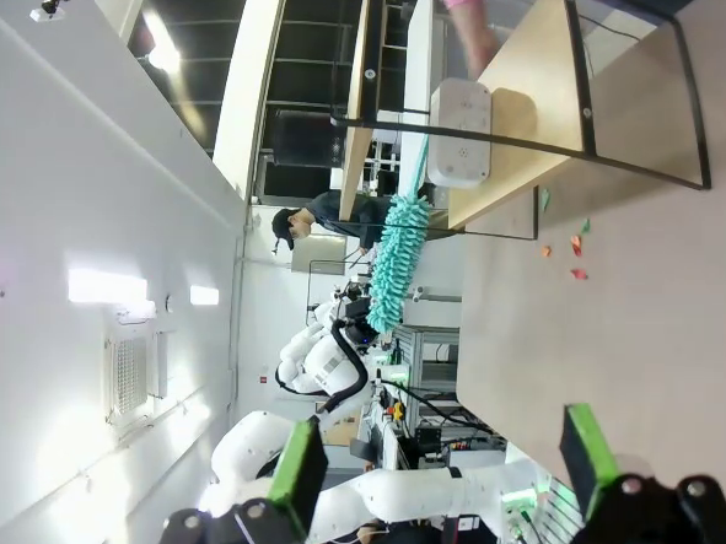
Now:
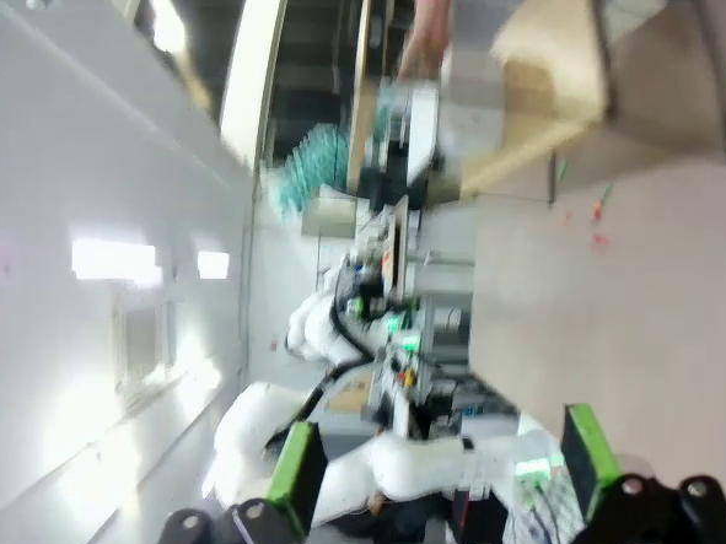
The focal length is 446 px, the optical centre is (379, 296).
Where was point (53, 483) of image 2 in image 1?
[45, 509]
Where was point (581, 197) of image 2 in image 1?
[562, 231]
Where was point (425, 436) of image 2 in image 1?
[415, 467]
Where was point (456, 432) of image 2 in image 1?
[444, 465]
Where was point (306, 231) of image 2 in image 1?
[296, 267]
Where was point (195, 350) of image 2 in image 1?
[186, 382]
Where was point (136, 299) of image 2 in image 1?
[129, 329]
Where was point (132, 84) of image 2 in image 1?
[127, 114]
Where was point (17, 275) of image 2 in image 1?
[11, 300]
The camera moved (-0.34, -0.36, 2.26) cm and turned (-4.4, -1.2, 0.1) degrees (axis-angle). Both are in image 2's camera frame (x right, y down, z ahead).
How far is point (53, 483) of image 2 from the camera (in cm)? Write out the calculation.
Same point in image 1: (45, 509)
Lens distortion: too large to triangulate
Depth by eye ≈ 160.7 cm
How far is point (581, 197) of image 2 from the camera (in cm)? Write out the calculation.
Same point in image 1: (562, 231)
Lens distortion: too large to triangulate
Depth by eye ≈ 59.1 cm
